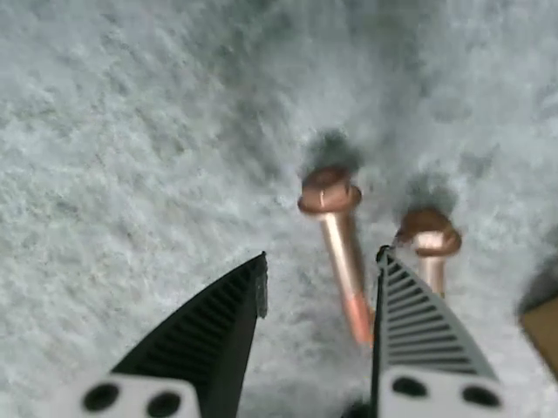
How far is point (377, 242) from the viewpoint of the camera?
14.2cm

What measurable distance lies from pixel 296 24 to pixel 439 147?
59mm

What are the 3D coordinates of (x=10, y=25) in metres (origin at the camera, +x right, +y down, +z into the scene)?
(-0.080, -0.054, 0.115)

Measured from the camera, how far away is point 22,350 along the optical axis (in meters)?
0.173

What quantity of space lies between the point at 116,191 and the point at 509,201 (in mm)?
134

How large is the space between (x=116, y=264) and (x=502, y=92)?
14.5cm

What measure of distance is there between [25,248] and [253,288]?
0.095 m

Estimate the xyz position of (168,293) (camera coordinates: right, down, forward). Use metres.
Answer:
(-0.044, 0.033, 0.155)

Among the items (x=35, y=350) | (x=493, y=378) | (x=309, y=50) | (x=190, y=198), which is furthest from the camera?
(x=35, y=350)

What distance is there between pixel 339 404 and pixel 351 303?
63 millimetres

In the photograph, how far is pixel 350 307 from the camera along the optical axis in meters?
0.146

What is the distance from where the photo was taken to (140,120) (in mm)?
126

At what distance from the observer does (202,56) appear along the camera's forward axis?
0.384ft

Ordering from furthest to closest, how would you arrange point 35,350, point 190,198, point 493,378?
point 35,350, point 190,198, point 493,378

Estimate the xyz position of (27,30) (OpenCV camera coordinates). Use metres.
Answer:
(-0.075, -0.053, 0.116)

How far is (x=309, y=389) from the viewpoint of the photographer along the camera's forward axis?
0.175 metres

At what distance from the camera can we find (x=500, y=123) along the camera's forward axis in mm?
122

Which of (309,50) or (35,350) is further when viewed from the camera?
(35,350)

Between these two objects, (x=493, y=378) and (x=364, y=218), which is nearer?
(x=493, y=378)

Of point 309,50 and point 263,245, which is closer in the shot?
point 309,50

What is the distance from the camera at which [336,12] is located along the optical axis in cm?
11.1

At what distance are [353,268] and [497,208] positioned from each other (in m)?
0.053

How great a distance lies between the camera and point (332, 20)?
4.40 inches
